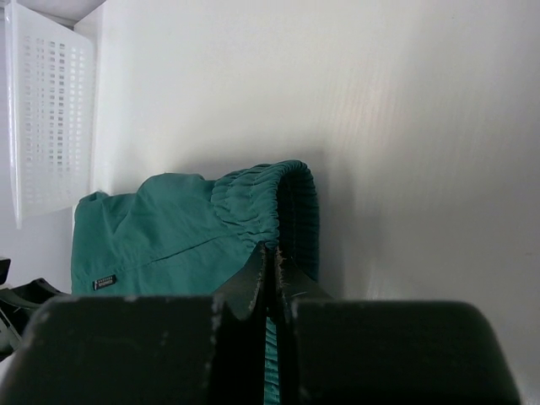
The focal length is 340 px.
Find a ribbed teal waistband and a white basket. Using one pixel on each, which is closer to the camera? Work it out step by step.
Ribbed teal waistband: pixel (270, 190), depth ≈ 18.2 cm
White basket: pixel (46, 110), depth ≈ 50.7 cm
Depths: 18.2 < 50.7
Closer: ribbed teal waistband
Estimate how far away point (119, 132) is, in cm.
46.7
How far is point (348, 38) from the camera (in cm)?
18.5
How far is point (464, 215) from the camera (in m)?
0.142
